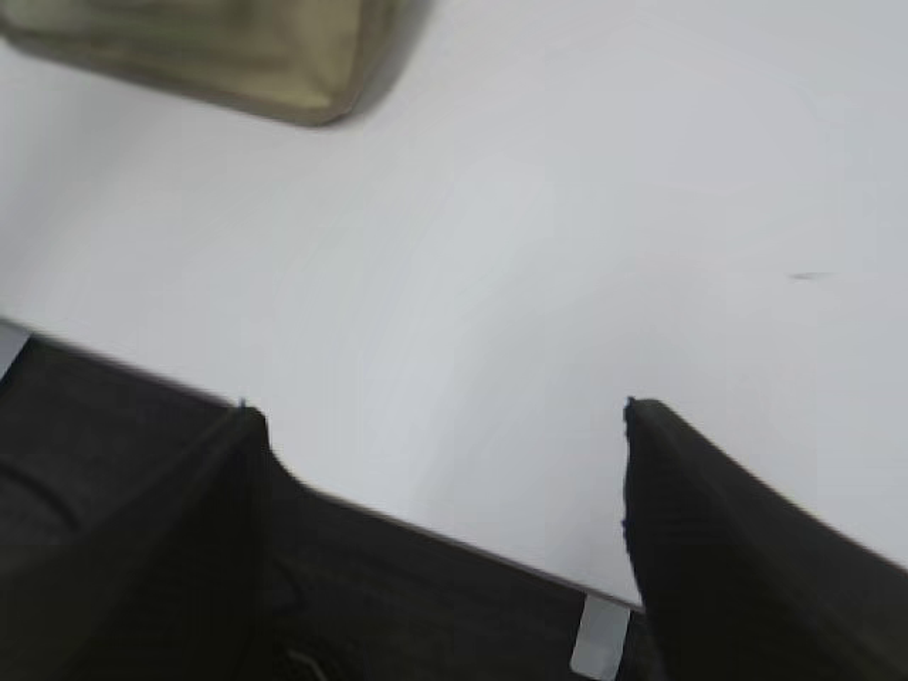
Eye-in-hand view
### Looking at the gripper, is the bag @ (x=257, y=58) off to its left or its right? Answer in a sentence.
Relative to the gripper, the bag @ (x=257, y=58) is on the left.

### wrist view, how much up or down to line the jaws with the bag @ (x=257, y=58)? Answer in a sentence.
In the tool frame, the up-or-down offset from the tool line to the bag @ (x=257, y=58) is 4.3 cm up.

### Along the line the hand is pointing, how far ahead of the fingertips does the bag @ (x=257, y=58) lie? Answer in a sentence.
Along the gripper's pointing direction, the bag @ (x=257, y=58) lies ahead of the fingertips by 29.6 cm.

